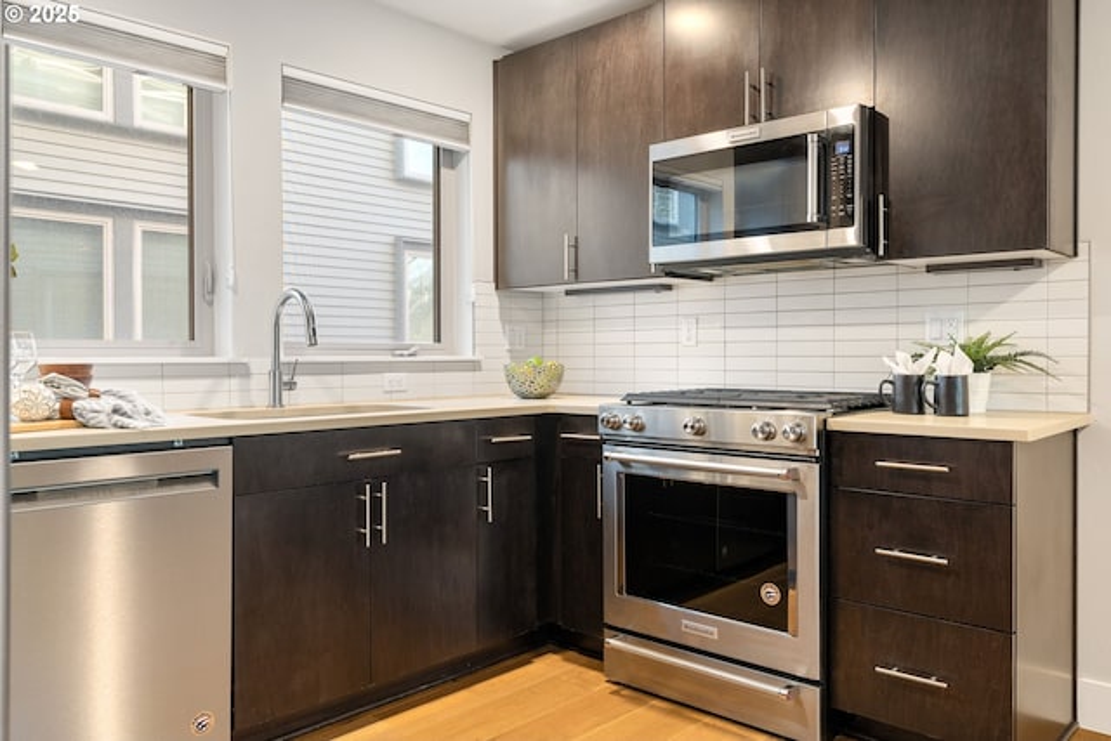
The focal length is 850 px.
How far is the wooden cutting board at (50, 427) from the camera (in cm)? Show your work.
Endpoints: (10, 428), (80, 424)
Real size ≈ 16.8 cm
Apparent size = √((80 - 10)² + (428 - 424)²) = 70 px
Depth = focal length · real size / apparent size = 850 · 16.8 / 70 = 204.0 cm
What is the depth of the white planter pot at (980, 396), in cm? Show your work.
Endpoints: (980, 372), (980, 414)
Real size ≈ 12.1 cm
Apparent size = 414 - 372 = 42 px
Depth = focal length · real size / apparent size = 850 · 12.1 / 42 = 244.9 cm
